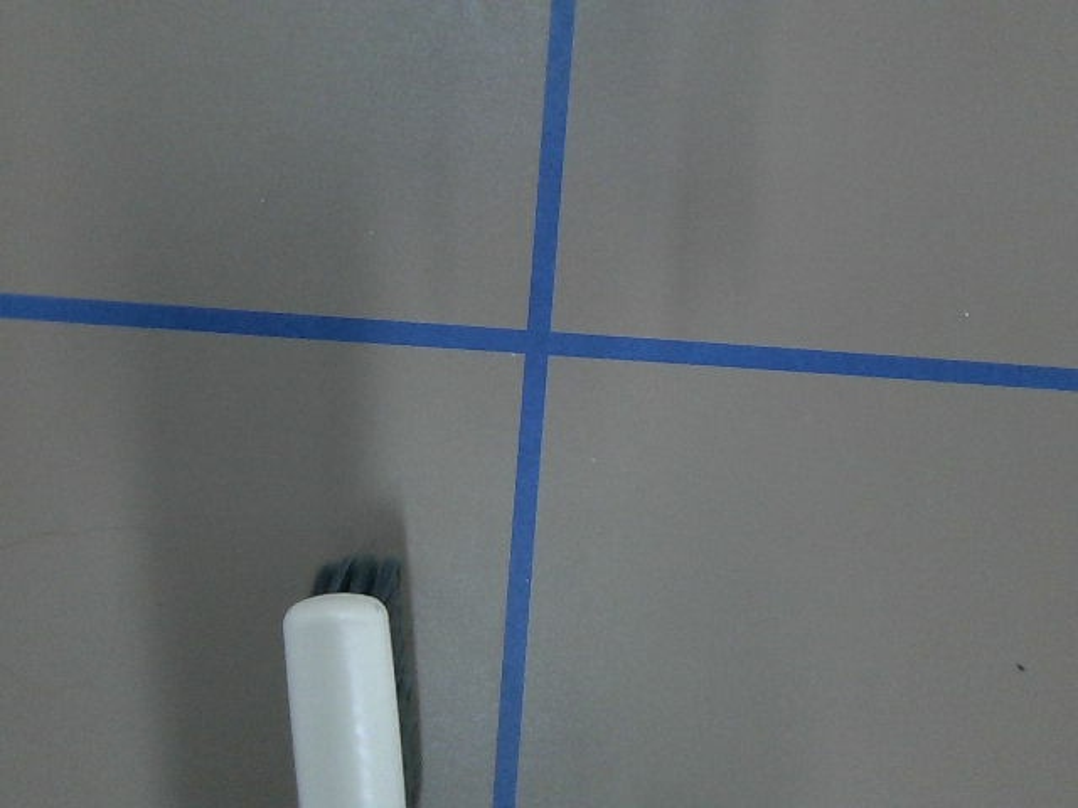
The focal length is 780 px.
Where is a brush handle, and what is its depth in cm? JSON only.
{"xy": [339, 652], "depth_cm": 28.0}
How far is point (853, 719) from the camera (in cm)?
35.5
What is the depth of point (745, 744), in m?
0.352
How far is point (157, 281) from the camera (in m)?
0.320
